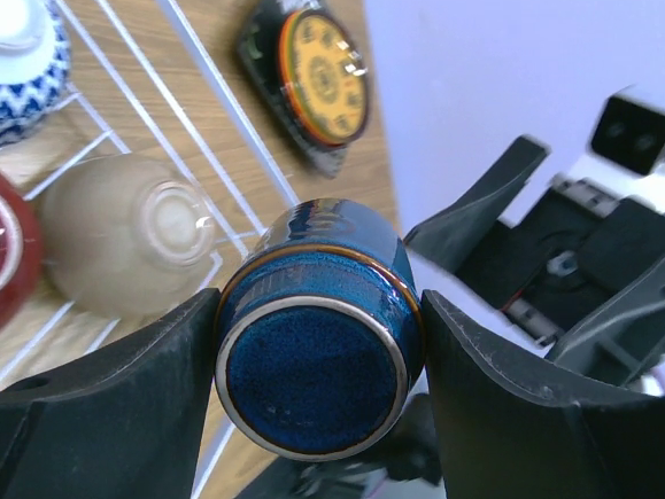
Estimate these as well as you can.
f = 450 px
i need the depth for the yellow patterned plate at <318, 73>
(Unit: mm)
About 512 mm.
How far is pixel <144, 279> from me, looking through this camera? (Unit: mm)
About 267 mm.
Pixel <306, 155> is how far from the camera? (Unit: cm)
About 49.6 cm.
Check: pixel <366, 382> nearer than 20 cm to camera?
Yes.
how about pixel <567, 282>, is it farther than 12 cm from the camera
Yes.
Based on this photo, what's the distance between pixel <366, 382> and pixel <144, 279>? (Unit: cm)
About 19.6 cm.
